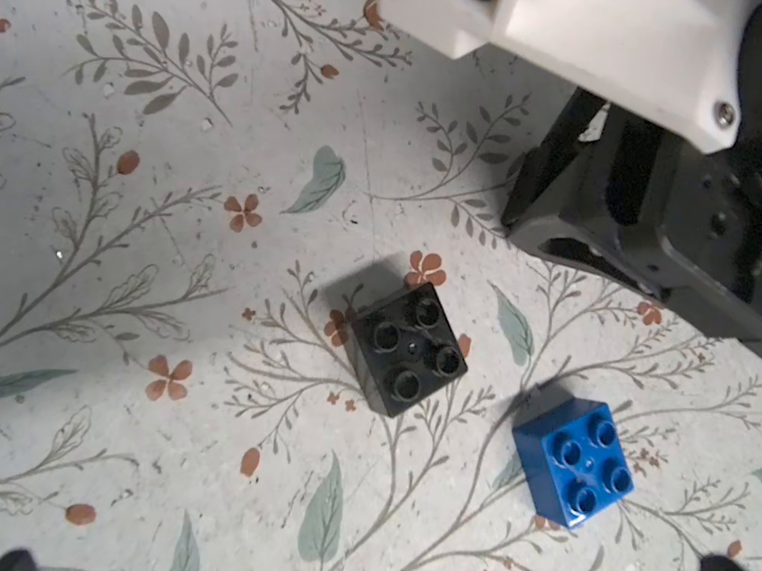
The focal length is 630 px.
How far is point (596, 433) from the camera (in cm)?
22.0
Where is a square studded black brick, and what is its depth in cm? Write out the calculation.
Pixel: (406, 338)
Edge pixels: (386, 300), (428, 395)
Apparent size = sqrt((428 - 386)**2 + (395 - 300)**2) = 104 px
Physical size ~ 3.2 cm
Distance = focal length * physical size / apparent size = 630 * 3.2 / 104 = 19.4 cm
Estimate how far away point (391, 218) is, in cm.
22.8
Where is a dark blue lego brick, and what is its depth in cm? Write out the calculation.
Pixel: (567, 444)
Edge pixels: (527, 479), (621, 447)
Apparent size = sqrt((621 - 527)**2 + (479 - 447)**2) = 99 px
Physical size ~ 3.6 cm
Distance = focal length * physical size / apparent size = 630 * 3.6 / 99 = 22.9 cm
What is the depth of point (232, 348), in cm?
20.3
